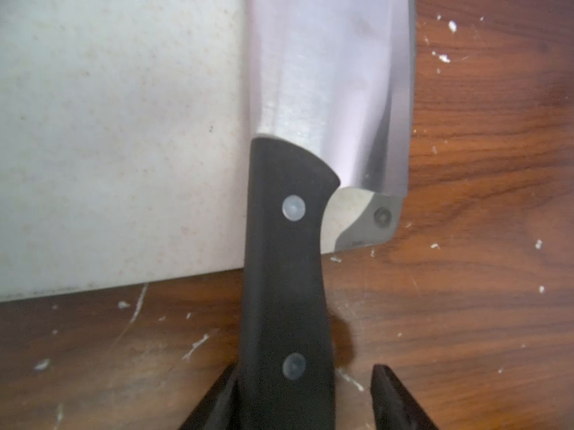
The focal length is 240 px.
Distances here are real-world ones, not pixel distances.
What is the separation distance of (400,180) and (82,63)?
0.399ft

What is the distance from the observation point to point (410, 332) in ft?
0.35

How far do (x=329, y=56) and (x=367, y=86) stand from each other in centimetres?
1.8

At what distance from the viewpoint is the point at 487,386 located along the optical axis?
0.377ft

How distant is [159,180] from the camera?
0.301 ft

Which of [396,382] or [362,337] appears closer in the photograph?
[396,382]

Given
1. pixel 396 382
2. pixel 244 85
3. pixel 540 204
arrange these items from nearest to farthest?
pixel 396 382, pixel 244 85, pixel 540 204

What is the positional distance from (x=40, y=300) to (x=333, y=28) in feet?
0.45

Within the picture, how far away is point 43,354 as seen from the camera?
3.40 inches

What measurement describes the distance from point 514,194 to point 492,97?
4.8 centimetres

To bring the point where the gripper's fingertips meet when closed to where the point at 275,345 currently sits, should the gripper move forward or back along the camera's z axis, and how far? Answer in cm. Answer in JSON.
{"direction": "back", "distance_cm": 1.9}

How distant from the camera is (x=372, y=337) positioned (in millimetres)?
104

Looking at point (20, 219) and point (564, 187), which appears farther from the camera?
point (564, 187)

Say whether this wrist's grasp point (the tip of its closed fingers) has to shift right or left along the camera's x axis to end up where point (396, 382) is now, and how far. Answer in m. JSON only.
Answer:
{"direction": "right", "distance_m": 0.028}

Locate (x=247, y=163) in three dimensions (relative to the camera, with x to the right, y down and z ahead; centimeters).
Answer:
(-1.5, -1.8, 9.7)

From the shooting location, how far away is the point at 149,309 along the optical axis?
0.09 m

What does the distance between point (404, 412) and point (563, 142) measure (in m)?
0.16

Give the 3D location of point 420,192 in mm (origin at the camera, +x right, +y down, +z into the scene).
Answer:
(63, -9, 110)

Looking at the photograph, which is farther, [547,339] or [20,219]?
[547,339]

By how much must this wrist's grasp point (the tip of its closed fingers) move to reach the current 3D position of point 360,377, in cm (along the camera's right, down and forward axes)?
(2.5, 1.3, 1.2)

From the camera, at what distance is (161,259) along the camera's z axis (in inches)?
3.58

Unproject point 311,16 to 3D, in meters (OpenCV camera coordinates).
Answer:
(0.010, -0.069, 0.094)

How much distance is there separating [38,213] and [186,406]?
0.08 metres

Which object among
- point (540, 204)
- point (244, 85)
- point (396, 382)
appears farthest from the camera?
point (540, 204)

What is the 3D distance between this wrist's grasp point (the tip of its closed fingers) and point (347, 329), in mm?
23

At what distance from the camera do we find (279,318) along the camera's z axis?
75mm

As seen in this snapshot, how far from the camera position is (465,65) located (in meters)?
0.12
